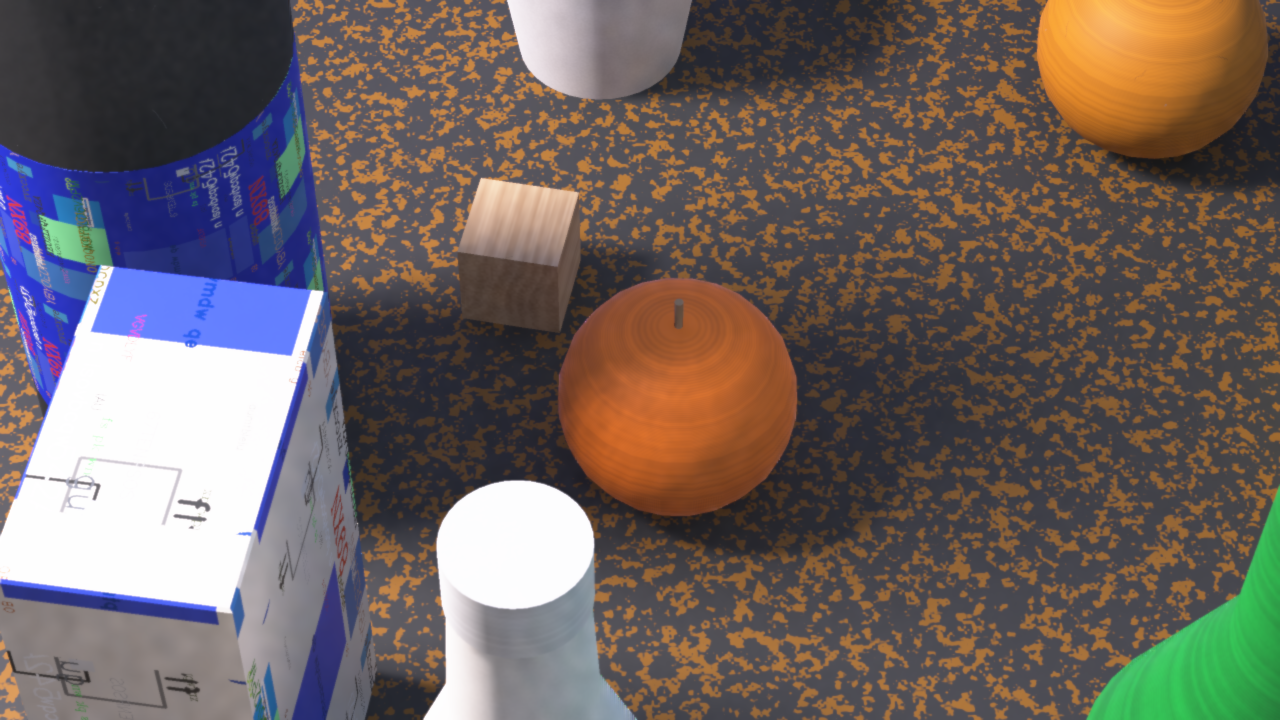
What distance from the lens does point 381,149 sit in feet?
3.03

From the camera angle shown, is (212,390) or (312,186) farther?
(312,186)

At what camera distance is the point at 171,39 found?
677 millimetres

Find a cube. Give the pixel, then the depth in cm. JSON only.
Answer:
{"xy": [519, 255], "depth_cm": 85.3}

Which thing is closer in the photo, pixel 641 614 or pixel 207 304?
pixel 207 304

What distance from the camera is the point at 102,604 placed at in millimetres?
615

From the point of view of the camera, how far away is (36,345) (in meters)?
0.78

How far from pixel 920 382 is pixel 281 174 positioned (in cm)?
22.3

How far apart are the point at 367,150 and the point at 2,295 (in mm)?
127

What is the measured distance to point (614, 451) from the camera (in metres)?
0.79

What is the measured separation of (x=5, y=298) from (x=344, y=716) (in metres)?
0.21

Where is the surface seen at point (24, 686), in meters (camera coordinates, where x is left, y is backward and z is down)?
(0.141, -0.647, 0.075)

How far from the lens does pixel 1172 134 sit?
886 millimetres

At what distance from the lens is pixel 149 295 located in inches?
26.24

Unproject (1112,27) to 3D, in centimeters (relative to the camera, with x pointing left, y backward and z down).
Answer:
(-14.7, -87.5, -10.3)

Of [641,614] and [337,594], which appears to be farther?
[641,614]

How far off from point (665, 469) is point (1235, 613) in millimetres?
292

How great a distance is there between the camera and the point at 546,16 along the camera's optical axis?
0.91 m
